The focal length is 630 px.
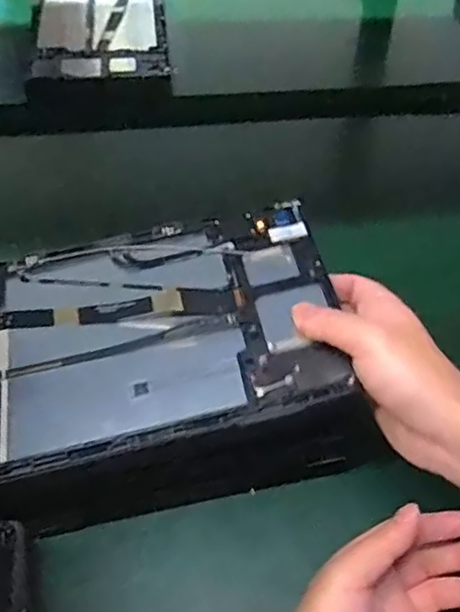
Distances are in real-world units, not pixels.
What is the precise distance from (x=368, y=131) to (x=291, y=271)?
1.406ft

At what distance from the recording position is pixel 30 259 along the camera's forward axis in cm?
41.9

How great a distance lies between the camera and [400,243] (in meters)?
0.70

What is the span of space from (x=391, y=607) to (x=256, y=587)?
0.08 metres

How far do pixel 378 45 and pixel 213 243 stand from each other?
0.83m

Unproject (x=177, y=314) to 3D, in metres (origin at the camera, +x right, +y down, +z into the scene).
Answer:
(-0.029, 0.005, 0.370)

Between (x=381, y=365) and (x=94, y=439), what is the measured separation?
152 millimetres

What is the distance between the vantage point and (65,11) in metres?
0.79

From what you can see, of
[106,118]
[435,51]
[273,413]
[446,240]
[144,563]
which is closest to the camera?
[273,413]

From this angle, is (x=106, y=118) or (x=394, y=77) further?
(x=394, y=77)

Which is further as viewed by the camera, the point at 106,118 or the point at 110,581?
the point at 106,118

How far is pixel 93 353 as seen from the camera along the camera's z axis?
368 mm

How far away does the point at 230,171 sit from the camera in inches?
30.82

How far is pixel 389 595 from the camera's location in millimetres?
339

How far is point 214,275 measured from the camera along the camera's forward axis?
0.39m

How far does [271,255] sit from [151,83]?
1.349ft

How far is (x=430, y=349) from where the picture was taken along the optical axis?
31.5cm

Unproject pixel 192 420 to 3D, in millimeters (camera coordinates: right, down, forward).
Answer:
(-19, 60, 331)

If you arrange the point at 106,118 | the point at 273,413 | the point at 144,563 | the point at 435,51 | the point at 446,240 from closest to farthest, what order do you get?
the point at 273,413
the point at 144,563
the point at 446,240
the point at 106,118
the point at 435,51

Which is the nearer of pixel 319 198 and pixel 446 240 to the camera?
pixel 446 240

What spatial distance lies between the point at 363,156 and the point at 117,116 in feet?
0.97

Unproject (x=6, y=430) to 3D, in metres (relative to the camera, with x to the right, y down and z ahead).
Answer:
(-0.116, 0.066, 0.341)

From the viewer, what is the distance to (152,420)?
1.092ft
